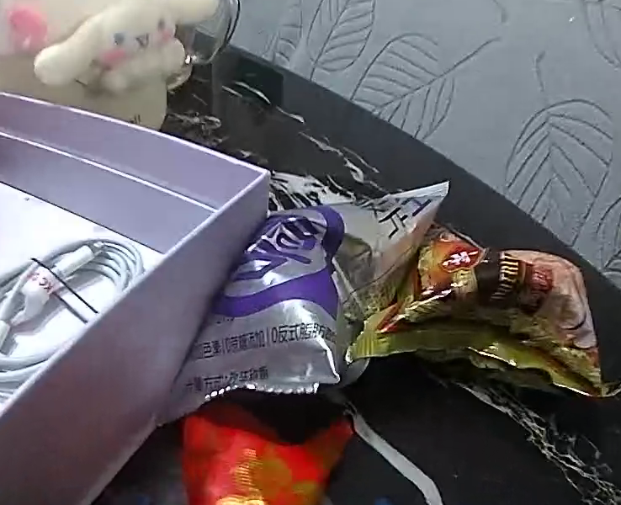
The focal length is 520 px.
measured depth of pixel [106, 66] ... 8 inches
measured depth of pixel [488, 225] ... 11 inches
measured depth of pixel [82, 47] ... 7 inches
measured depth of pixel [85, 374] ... 4 inches
